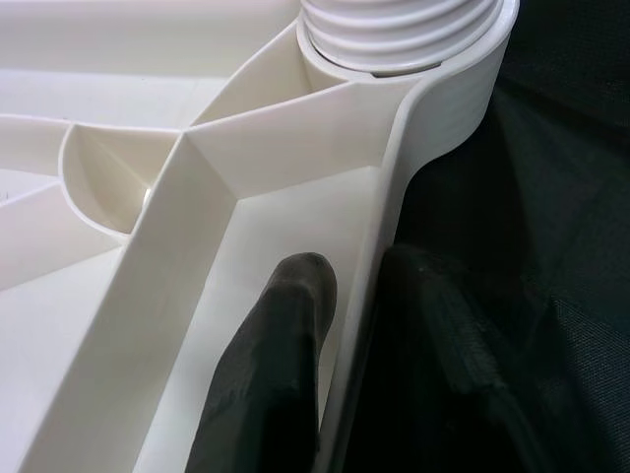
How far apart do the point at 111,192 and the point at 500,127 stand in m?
0.13

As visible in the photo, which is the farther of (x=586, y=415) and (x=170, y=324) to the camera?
(x=170, y=324)

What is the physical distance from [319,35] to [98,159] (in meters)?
0.09

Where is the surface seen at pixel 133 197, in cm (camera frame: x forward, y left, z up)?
(14.5, 6.8, 1.5)

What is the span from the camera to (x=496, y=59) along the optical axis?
0.10 metres

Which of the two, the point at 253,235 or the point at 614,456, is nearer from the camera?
the point at 614,456

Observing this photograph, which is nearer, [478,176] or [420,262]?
[420,262]

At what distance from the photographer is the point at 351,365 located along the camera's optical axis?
75mm

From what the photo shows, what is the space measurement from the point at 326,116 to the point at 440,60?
0.03 m

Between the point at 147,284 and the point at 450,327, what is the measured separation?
0.273ft

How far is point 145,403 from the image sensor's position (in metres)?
0.11

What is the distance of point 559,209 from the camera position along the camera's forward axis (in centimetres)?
10.4

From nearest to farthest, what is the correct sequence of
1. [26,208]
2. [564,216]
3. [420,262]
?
[420,262] → [564,216] → [26,208]

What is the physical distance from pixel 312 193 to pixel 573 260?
3.08 inches

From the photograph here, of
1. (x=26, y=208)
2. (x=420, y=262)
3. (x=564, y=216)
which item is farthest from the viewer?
(x=26, y=208)

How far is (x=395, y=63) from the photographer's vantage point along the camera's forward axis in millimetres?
97

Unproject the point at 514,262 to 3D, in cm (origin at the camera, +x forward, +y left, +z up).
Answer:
(10.2, -5.1, -0.6)

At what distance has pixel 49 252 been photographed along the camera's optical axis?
148 mm

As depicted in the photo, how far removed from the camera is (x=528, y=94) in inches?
4.86

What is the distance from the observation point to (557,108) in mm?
119

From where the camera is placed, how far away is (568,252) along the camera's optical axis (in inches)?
3.86

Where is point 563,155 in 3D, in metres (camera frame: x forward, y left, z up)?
(0.112, -0.070, 0.024)
